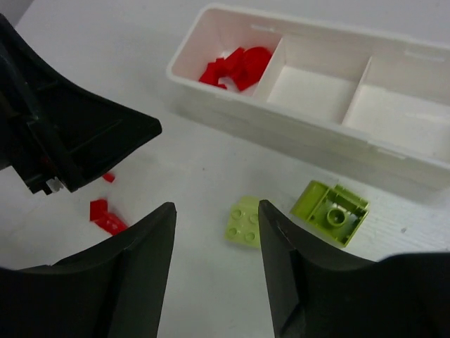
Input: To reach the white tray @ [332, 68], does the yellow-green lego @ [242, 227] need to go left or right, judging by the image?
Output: Right.
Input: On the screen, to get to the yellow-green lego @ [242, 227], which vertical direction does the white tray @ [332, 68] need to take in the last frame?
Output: Down.
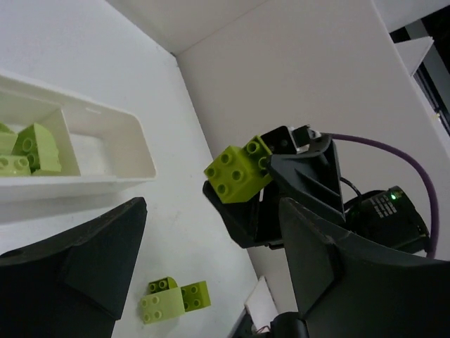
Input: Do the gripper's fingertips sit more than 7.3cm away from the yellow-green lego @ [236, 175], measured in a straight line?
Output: No.
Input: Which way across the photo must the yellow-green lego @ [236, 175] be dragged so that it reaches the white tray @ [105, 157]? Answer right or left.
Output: Left.
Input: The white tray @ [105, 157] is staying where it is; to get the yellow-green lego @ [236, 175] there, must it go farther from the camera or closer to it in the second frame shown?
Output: Farther.
